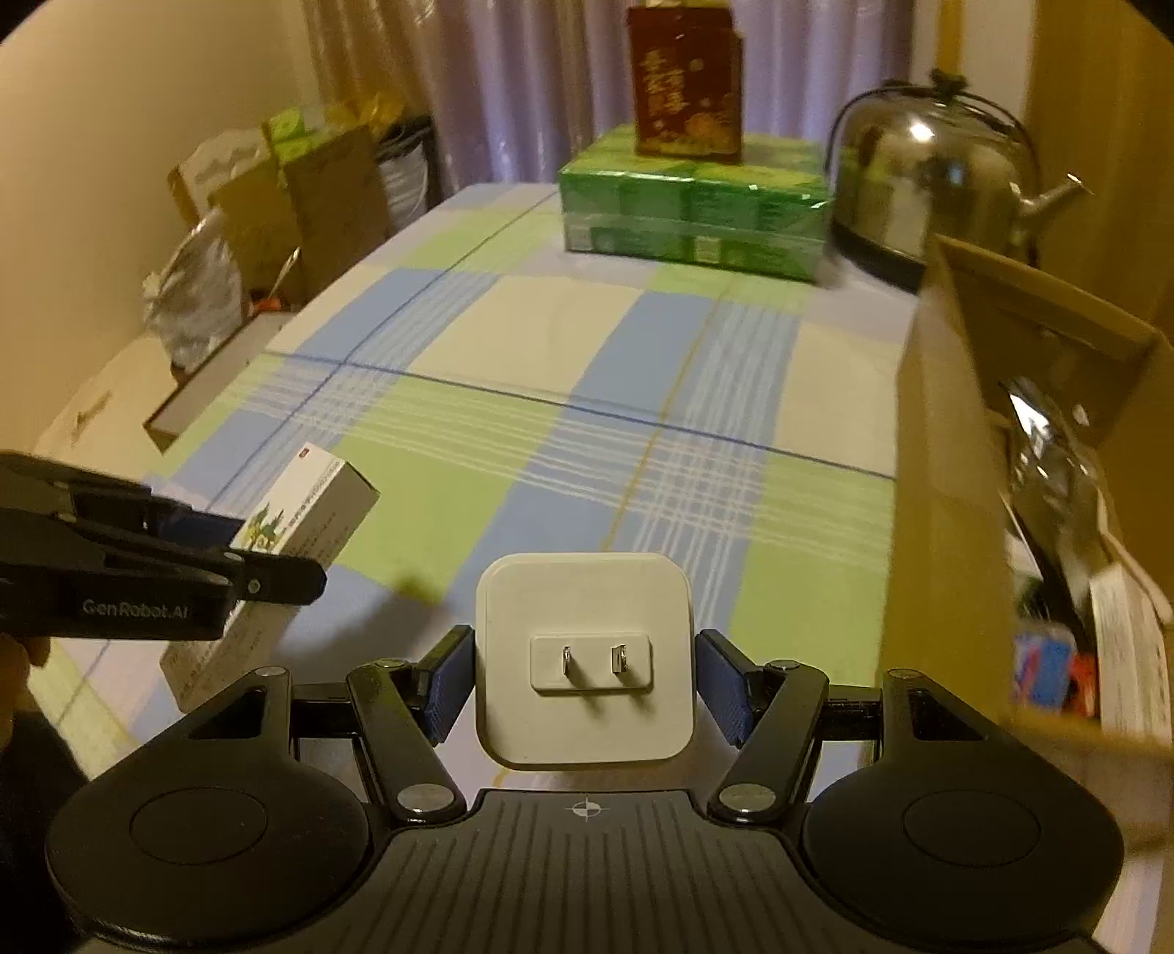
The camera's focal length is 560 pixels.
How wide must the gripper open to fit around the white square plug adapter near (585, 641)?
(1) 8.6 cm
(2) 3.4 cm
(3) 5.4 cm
3
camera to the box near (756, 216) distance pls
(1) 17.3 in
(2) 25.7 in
1
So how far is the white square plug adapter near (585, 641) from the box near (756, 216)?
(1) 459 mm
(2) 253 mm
1
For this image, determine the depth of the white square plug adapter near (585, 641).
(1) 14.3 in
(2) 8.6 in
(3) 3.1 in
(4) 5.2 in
4
